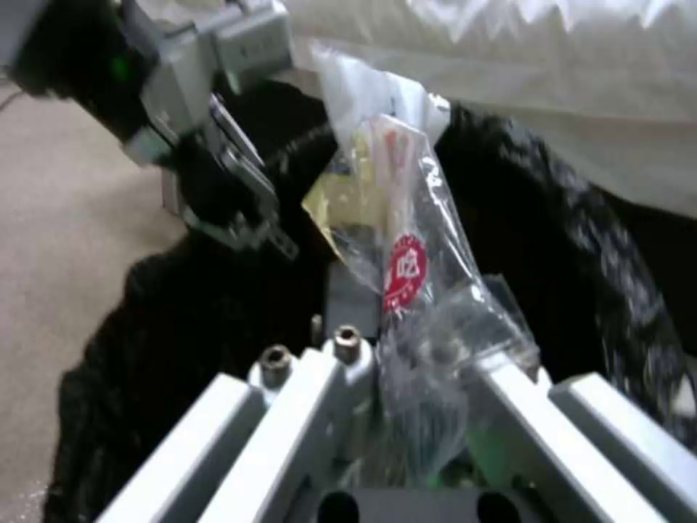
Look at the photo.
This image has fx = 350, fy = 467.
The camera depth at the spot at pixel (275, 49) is 19 centimetres.
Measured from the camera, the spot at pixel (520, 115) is 45 centimetres away.
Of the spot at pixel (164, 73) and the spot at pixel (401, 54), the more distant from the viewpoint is the spot at pixel (401, 54).
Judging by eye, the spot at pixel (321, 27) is 50 centimetres from the camera.
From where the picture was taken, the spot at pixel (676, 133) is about 38 centimetres away.
